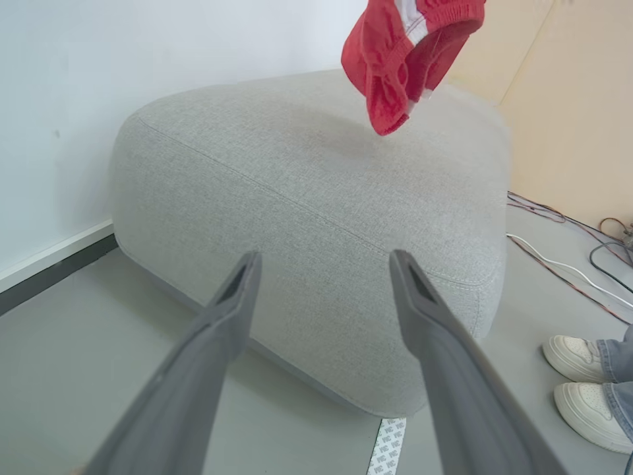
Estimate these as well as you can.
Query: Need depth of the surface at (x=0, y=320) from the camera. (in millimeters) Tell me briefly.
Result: The surface at (x=0, y=320) sits 465 millimeters from the camera.
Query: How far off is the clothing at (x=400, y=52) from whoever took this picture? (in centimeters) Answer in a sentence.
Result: The estimated depth of the clothing at (x=400, y=52) from the camera is 28.9 centimeters.
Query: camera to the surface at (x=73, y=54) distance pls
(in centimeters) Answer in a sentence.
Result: Seen from the camera, the surface at (x=73, y=54) lies at a depth of 40.3 centimeters.
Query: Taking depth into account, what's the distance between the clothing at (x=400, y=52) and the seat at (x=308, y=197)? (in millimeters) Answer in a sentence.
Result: The actual distance between the clothing at (x=400, y=52) and the seat at (x=308, y=197) is close to 166 millimeters.
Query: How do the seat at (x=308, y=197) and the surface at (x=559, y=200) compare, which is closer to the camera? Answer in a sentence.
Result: Comparing how far the seat at (x=308, y=197) and the surface at (x=559, y=200) are from the camera, the nearer is the seat at (x=308, y=197).
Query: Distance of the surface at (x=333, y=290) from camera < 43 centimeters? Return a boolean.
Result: True
